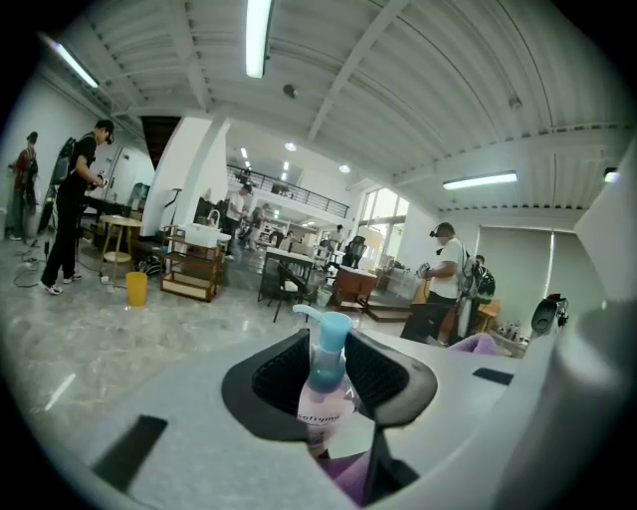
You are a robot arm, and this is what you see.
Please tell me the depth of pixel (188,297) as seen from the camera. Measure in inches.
Estimated at 55.7 inches.
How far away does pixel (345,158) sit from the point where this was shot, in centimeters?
About 242.6 centimeters from the camera.
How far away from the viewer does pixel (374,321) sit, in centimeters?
Somewhere near 240.0 centimeters.
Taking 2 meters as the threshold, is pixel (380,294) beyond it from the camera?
yes
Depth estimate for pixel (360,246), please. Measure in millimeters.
The depth is 2960 millimeters.
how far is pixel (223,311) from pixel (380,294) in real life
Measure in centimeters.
I get 343.0 centimeters.
